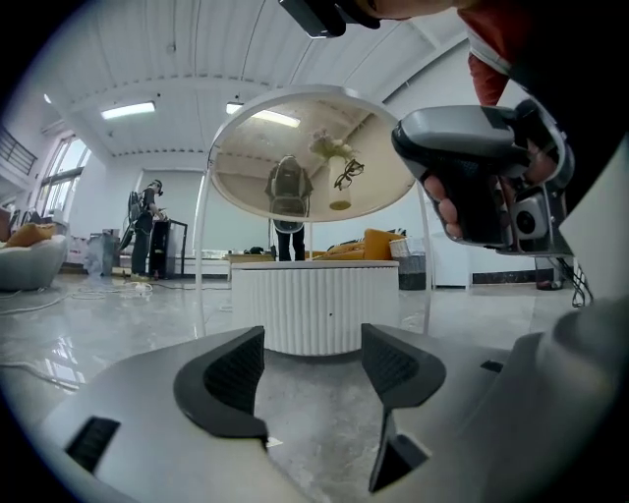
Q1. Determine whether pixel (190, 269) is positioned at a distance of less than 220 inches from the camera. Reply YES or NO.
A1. YES

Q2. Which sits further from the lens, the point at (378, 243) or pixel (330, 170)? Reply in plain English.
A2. Between pixel (330, 170) and the point at (378, 243), the one lying at greater depth is the point at (378, 243).

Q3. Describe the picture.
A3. A gripper's wide-angle view shows a round table with a vase of flowers on it in a bright, white room, with people wearing gear and some seating in the background.

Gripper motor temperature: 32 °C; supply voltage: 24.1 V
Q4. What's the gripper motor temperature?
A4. The gripper motor temperature is 32 °C.

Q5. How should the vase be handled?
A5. Grip it gently and keep it upright.

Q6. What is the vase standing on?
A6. The vase is standing on the round, see-through tabletop.

